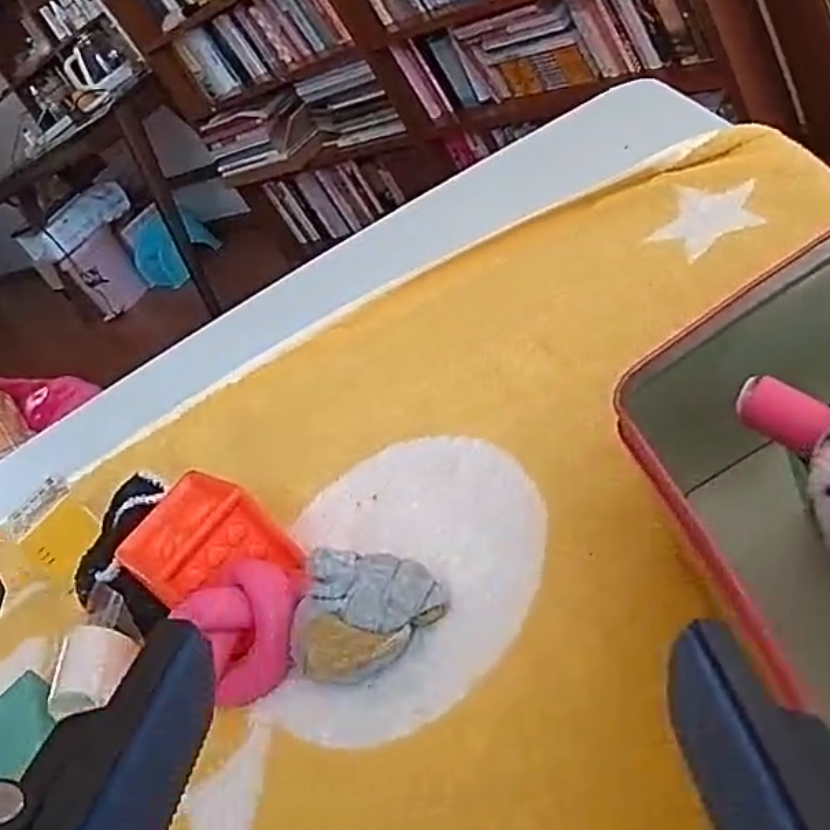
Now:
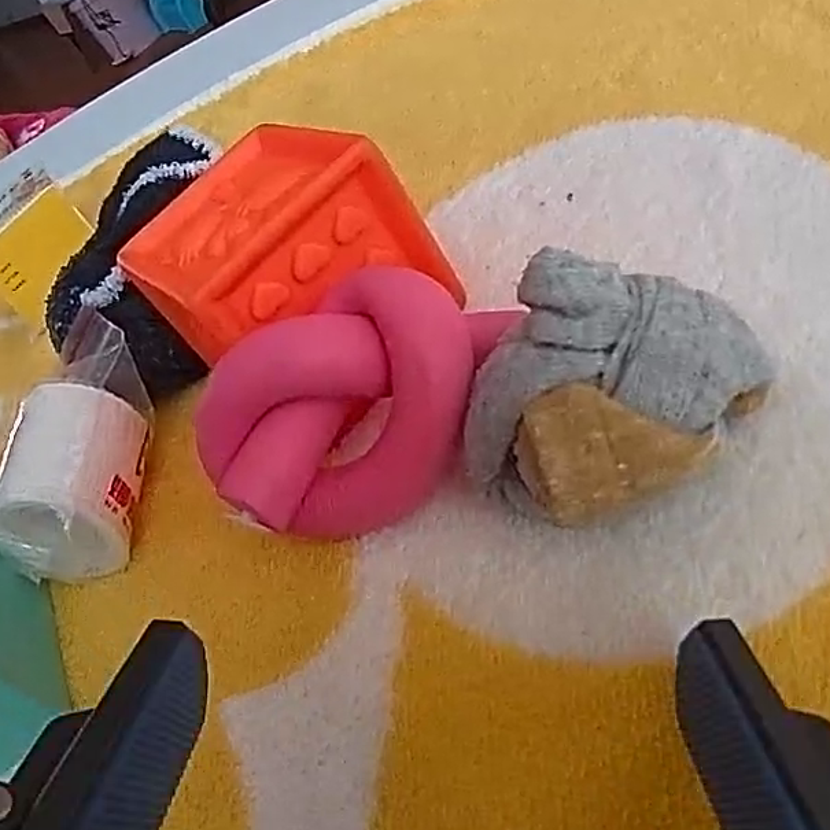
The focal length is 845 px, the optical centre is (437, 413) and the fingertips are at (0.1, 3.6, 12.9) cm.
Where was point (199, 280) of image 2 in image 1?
[158, 569]
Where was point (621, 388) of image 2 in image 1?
[345, 615]
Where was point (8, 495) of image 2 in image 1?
[62, 691]
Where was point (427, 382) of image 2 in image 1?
[268, 620]
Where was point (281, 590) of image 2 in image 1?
[212, 732]
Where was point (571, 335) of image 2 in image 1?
[325, 591]
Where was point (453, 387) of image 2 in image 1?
[282, 621]
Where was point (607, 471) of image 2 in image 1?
[337, 654]
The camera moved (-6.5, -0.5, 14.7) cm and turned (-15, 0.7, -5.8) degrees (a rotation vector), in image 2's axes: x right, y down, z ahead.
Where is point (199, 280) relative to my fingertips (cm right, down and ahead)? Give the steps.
Match in image 1: (158, 569)
Lens distortion: too large to triangulate
Depth ≈ 16.8 cm
Right of the camera ≈ -4.9 cm
Down from the camera ≈ -2.7 cm
Offset = (right, down, depth) - fingertips = (-4.9, -2.7, 16.8) - (0.1, 3.6, 12.9) = (-5.0, -6.3, 3.9) cm
Between the fingers? no
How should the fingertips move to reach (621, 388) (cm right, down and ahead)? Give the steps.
Match in image 1: (345, 615)
Lens distortion: small
With the camera's turn undone = (345, 615) rotated by (15, -0.7, 5.8) degrees = (329, 380)
Disparity in x = 329 - 621 = -292 px
Pixels from centre = 329 - 437 = -108 px
Depth = (focal length * move right - pixels from centre * move ahead) / disparity = (845 * (-6.5) - (-108) * 14.7) / (-292) = (-5492.5 - (-1587.6)) / (-292) = -3904.9 / (-292) = 13.4 cm
Right of the camera = (x - centre x) * depth / focal length = (621 - 437) * 13.4 / 845 = 2.9 cm
Down from the camera = (y - centre y) * depth / focal length = (388 - 413) * 13.4 / 845 = -0.4 cm
Offset = (right, down, depth) - fingertips = (2.9, -0.4, 13.4) - (0.1, 3.6, 12.9) = (2.8, -4.0, 0.5) cm
Between the fingers? no
